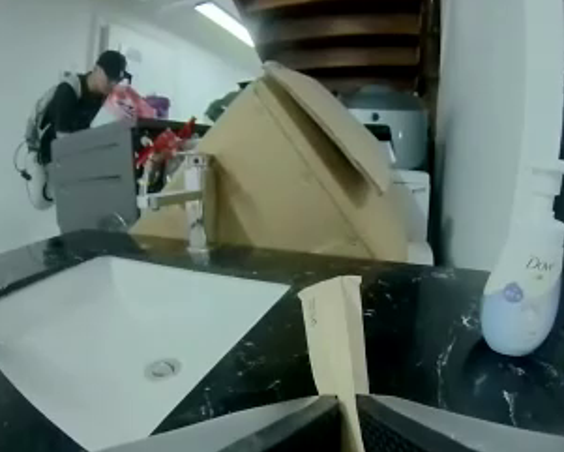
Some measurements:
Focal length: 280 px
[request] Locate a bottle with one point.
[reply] (525, 287)
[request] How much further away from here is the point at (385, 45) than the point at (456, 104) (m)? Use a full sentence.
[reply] The extra depth of the point at (385, 45) over the point at (456, 104) is 0.63 m.
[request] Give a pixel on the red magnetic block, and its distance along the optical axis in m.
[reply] This photo doesn't show any red magnetic block.
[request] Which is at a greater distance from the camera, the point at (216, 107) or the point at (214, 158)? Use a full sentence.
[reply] Seen from the camera, of the point at (216, 107) and the point at (214, 158) the further one is the point at (216, 107).
